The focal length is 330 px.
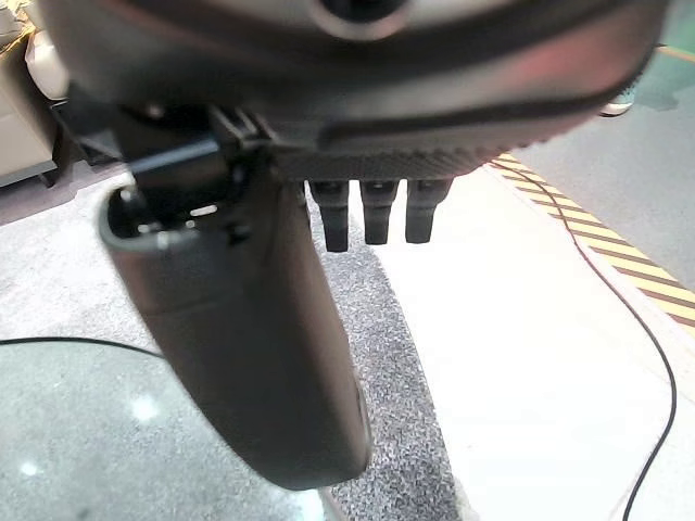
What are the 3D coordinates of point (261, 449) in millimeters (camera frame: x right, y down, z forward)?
(-17, 37, 68)

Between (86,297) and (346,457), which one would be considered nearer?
(346,457)

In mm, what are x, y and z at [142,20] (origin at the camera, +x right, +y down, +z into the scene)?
(-25, -31, 41)

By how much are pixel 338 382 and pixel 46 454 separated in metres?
0.61

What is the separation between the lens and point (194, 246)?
48mm

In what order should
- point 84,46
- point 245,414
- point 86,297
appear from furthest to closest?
1. point 86,297
2. point 245,414
3. point 84,46

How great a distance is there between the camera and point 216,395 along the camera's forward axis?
5.9cm

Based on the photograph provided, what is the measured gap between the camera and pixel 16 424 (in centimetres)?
49.9

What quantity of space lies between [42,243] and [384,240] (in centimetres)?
113.3

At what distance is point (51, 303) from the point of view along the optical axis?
725mm

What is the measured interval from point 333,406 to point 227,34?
6.6 centimetres

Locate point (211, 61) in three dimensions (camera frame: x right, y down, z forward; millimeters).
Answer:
(-17, -27, 42)

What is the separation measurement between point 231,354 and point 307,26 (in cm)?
4.9

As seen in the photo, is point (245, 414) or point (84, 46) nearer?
point (84, 46)

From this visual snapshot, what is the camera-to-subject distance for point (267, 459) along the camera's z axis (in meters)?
0.07

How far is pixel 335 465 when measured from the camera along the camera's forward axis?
0.254 feet

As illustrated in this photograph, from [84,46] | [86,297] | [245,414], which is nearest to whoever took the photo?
[84,46]

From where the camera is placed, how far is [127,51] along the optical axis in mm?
41

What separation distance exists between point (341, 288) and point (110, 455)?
39.4 centimetres

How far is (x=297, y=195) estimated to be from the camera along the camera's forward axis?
0.06 m

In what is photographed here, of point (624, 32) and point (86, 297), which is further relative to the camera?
point (86, 297)

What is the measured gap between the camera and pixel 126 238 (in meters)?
0.05

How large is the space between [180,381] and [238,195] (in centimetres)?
3.4
